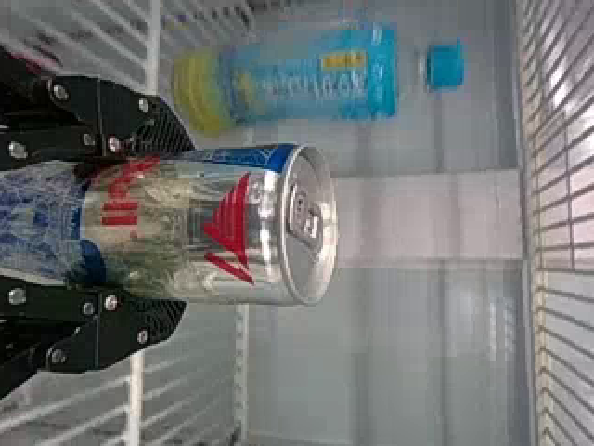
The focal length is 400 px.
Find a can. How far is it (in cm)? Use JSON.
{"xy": [201, 227], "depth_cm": 12.1}
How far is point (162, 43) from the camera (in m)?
0.287
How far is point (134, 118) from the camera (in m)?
0.141
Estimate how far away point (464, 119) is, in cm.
40.3
